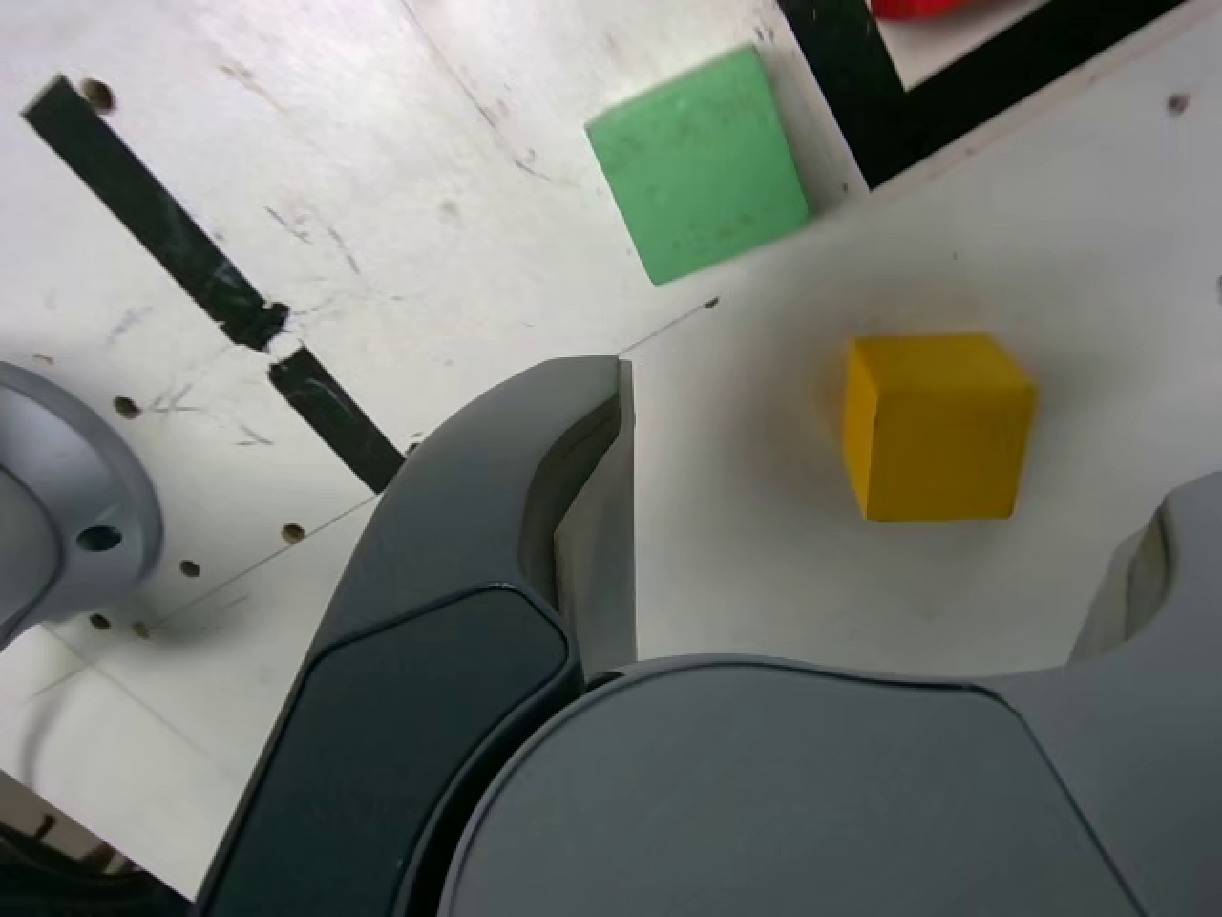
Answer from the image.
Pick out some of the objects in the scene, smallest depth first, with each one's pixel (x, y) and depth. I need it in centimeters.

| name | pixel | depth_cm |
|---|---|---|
| green cube | [699, 170] | 17.0 |
| yellow cube | [936, 426] | 19.2 |

